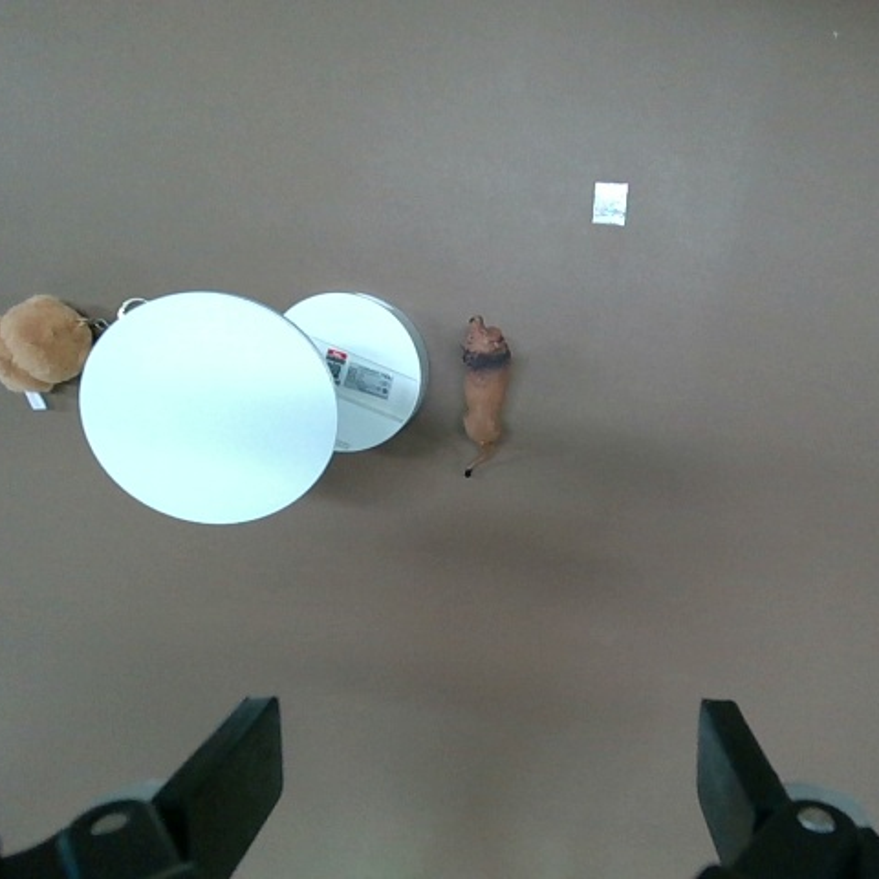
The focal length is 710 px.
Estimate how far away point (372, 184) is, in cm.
52.4
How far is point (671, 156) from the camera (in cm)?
51.7
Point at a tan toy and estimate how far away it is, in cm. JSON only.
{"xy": [37, 347], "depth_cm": 51.1}
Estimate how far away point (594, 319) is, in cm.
54.4
